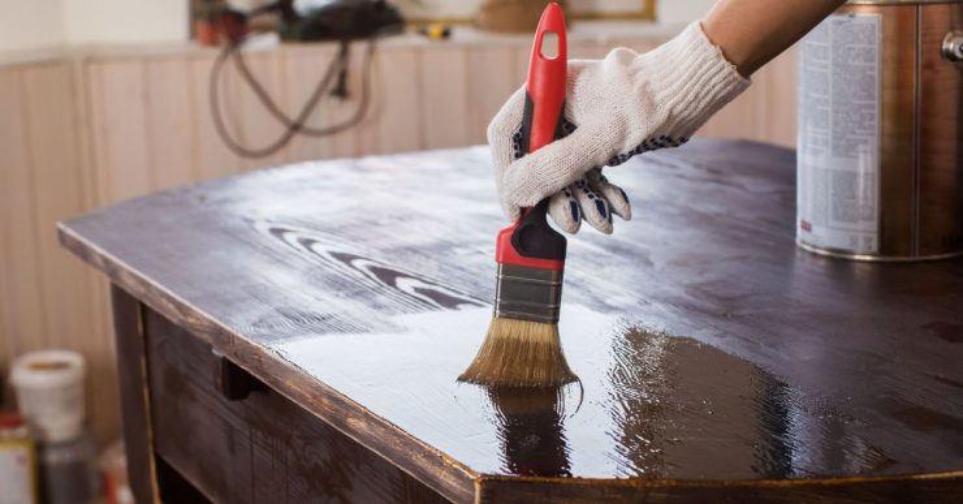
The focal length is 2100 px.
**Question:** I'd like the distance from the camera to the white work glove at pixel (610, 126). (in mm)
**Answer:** 1369

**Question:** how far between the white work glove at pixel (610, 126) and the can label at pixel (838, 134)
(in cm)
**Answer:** 20.6

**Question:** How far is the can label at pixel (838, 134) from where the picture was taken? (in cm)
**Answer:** 148.7

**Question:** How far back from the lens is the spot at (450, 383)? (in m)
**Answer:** 1.339

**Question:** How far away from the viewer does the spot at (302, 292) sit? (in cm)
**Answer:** 147.6

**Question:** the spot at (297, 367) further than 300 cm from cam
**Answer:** Nope

